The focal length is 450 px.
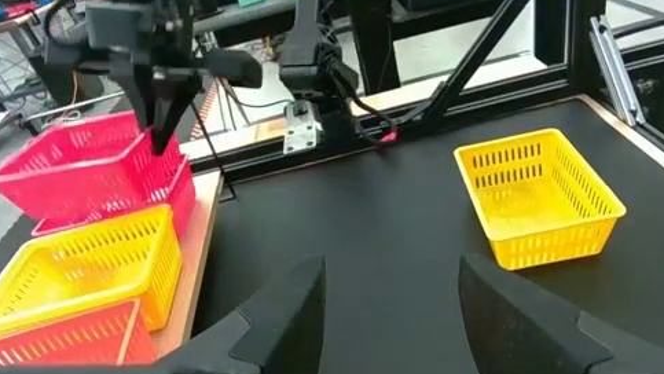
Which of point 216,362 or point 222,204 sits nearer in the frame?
point 216,362

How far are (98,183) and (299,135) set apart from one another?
1.034 ft

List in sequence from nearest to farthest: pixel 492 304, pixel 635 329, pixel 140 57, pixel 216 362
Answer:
pixel 216 362 < pixel 492 304 < pixel 635 329 < pixel 140 57

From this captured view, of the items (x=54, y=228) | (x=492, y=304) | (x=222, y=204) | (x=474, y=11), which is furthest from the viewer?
(x=474, y=11)

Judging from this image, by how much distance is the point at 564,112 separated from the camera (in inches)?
23.38

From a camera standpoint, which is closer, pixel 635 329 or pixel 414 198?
pixel 635 329

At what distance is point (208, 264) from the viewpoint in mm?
524

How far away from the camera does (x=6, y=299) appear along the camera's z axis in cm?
41.0

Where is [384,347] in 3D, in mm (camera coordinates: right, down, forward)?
(45, 136, 373)

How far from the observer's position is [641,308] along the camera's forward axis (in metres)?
0.34

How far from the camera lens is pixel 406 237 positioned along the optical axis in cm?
47.6

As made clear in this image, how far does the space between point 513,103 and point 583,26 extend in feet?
0.42

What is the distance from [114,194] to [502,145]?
1.329 feet

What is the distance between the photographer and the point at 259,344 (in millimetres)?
63

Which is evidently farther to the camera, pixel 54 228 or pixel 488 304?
pixel 54 228

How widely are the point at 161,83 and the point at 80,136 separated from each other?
0.19 m

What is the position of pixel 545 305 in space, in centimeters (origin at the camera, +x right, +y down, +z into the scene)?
(3.6, 2.0, 7.4)

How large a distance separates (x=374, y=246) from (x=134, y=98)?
0.28 m

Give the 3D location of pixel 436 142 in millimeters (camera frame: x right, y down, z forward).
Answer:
(146, -62, 614)

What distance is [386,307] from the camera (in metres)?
0.41

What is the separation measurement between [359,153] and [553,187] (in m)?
0.27

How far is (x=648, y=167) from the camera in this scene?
463mm

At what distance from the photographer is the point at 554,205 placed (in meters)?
0.45
